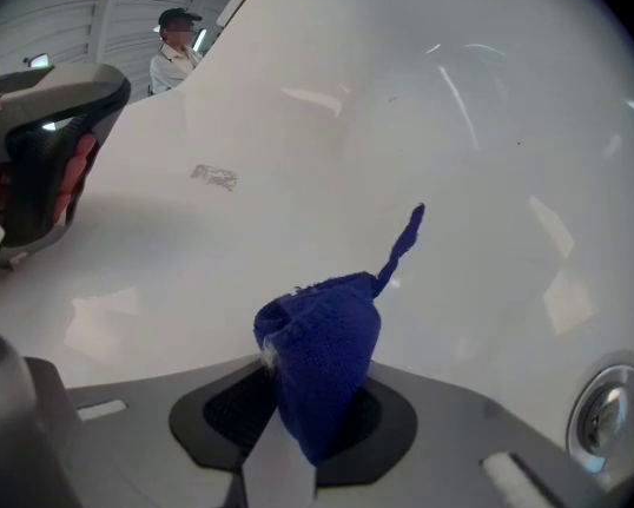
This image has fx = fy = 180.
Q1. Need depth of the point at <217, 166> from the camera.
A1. It's roughly 8.3 in from the lens.

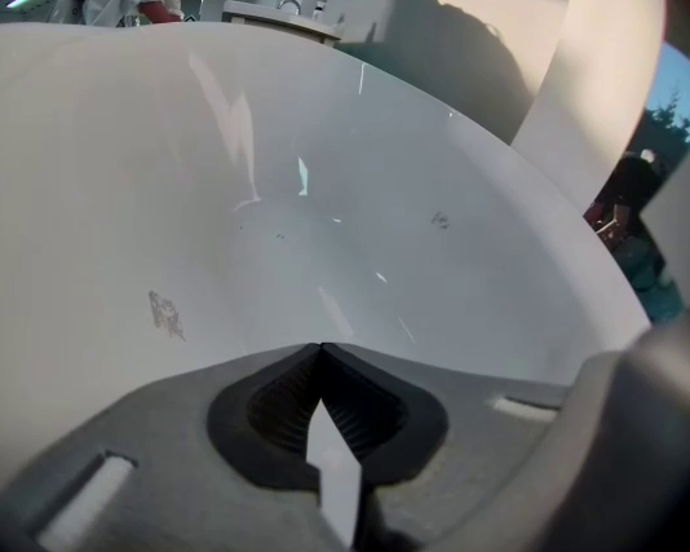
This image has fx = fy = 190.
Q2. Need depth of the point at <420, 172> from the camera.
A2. It's roughly 16.5 in from the lens.

